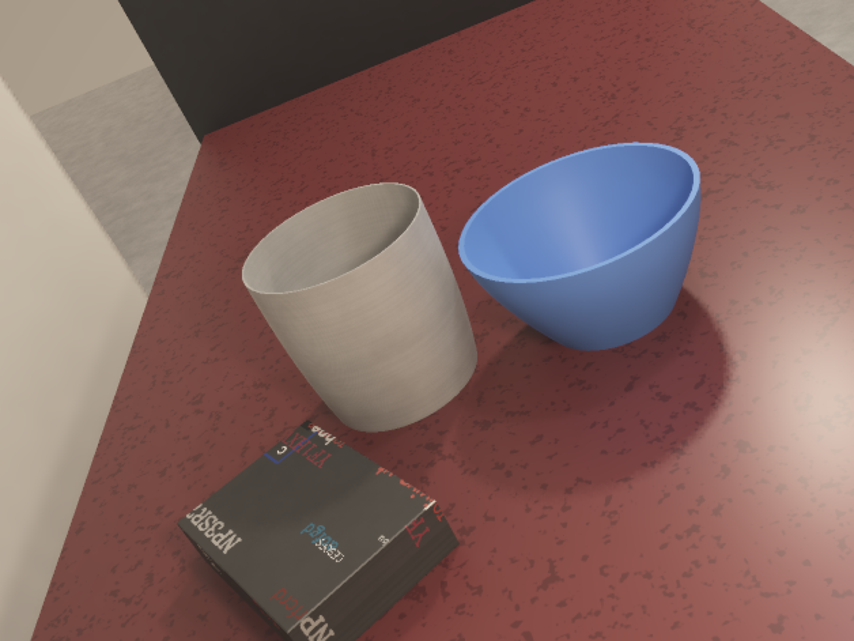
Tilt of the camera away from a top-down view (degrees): 61
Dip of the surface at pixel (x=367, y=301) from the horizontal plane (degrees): 89
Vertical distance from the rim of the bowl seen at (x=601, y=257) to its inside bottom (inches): 4
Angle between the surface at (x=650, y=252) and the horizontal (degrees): 79
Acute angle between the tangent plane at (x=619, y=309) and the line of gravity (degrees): 25
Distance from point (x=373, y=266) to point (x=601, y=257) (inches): 9
